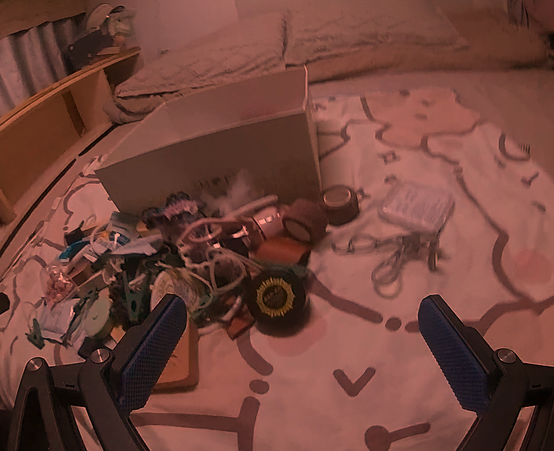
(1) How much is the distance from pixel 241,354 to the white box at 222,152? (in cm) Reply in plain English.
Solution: ~20.5cm
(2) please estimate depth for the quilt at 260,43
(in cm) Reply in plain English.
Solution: 82.5cm, roughly.
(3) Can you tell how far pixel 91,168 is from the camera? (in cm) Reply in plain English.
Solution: 59.2cm from the camera.
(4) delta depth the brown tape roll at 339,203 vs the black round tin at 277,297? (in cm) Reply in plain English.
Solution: That's about 6.5cm.
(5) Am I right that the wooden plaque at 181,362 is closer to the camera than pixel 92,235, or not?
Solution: Yes.
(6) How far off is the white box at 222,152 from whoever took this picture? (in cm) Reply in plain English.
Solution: Roughly 29.1cm.
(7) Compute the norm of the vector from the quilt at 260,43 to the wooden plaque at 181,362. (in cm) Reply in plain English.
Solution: The distance is about 98.5cm.
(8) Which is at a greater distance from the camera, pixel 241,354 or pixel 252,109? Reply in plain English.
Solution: My answer is pixel 252,109.
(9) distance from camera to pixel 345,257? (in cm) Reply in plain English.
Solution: Approximately 24.7cm.
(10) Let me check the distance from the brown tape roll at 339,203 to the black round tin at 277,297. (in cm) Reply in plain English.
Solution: The distance is about 12.0cm.
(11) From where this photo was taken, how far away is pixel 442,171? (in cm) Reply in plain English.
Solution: The depth is 29.9cm.
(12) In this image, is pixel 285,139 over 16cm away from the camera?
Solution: Yes.
